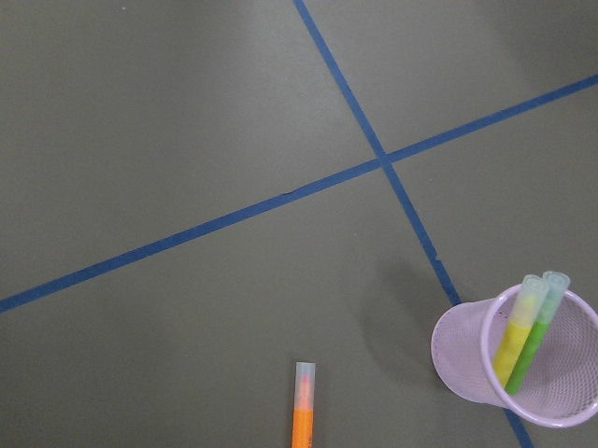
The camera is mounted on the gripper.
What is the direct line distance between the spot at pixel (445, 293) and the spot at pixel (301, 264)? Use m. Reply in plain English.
Roughly 0.130 meters in a straight line.

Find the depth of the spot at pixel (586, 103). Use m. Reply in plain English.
Depth: 0.448 meters.

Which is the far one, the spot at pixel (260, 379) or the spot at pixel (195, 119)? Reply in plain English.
The spot at pixel (195, 119), it's more distant.

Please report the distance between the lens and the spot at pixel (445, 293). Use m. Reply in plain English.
It's roughly 0.383 meters from the lens.

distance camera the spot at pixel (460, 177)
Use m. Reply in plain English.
The spot at pixel (460, 177) sits about 0.413 meters away.

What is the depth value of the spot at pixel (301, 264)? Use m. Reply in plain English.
0.380 meters, roughly.

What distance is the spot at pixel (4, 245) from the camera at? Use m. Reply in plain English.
0.365 meters or so.

